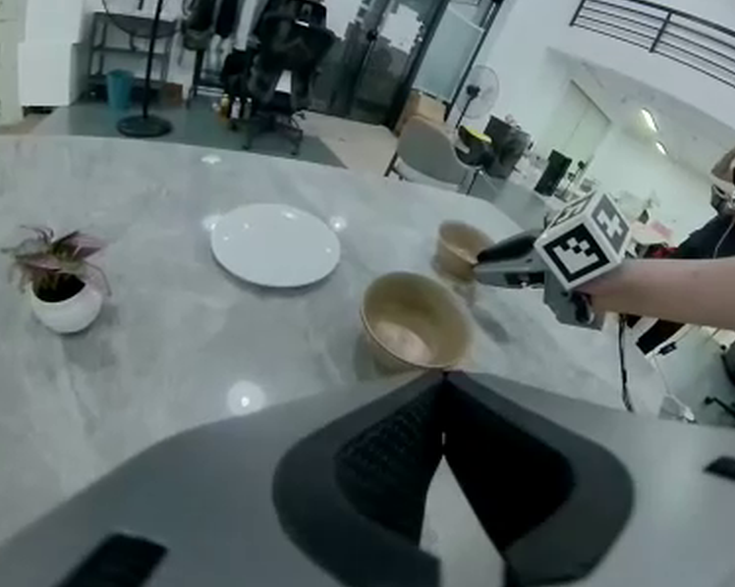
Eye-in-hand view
(1) Determine whether the point at (541, 48) is located at a distance greater than 1 m from the camera. Yes or no?
Solution: yes
(2) Distance from the point at (541, 48) to the point at (348, 317) (metres)? Number only.
Solution: 5.35
(3) Which is the closer of the two, the point at (657, 93) or the point at (686, 220)?
Solution: point at (657, 93)
